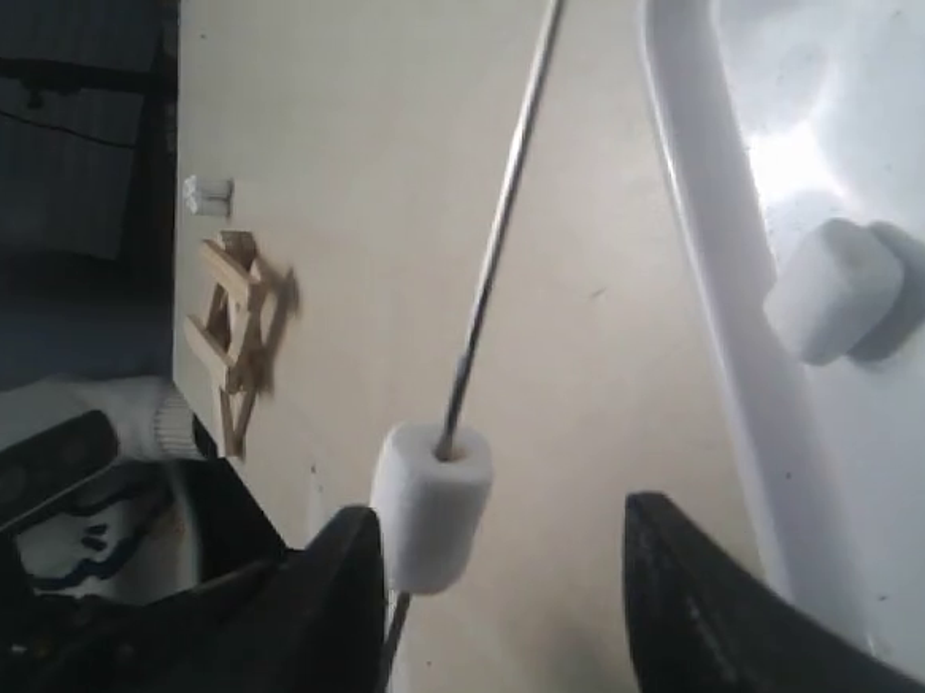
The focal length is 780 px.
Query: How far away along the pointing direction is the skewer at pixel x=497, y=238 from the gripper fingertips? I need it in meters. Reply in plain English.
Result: The fingertips would draw even with the skewer at pixel x=497, y=238 after a forward move of 0.184 meters.
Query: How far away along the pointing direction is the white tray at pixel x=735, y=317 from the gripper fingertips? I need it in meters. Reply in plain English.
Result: The fingertips would draw even with the white tray at pixel x=735, y=317 after a forward move of 0.085 meters.
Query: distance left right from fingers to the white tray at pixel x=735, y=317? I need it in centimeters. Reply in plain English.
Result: The TCP must translate sideways to align with the white tray at pixel x=735, y=317, by 5.9 centimeters to the right.
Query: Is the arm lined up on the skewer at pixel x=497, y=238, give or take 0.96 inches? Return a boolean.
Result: true
